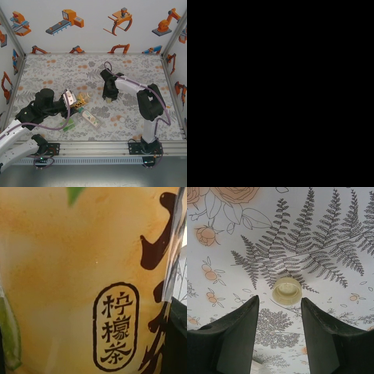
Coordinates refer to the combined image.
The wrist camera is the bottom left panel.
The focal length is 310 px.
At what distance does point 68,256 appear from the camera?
0.066 meters

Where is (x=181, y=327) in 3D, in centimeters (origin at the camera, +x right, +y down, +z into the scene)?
(2.5, 1.3, 9.2)

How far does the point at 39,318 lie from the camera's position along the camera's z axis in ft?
0.255

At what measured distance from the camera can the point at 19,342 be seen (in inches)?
3.40

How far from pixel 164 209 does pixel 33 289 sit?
0.035 meters

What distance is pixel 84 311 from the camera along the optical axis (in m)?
0.074

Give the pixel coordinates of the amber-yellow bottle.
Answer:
(85, 213)

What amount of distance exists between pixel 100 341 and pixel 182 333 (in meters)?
0.023

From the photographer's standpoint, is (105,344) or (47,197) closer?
(47,197)

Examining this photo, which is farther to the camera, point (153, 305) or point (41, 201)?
point (153, 305)

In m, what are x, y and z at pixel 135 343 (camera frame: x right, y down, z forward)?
(0.011, 0.017, 0.086)

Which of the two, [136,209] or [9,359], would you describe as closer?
[136,209]

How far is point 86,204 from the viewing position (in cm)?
6.0

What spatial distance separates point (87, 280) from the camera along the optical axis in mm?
69

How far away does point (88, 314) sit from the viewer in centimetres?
7.4

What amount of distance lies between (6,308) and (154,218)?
0.045 m

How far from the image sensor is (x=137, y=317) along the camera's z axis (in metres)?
0.080

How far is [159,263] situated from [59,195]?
29mm
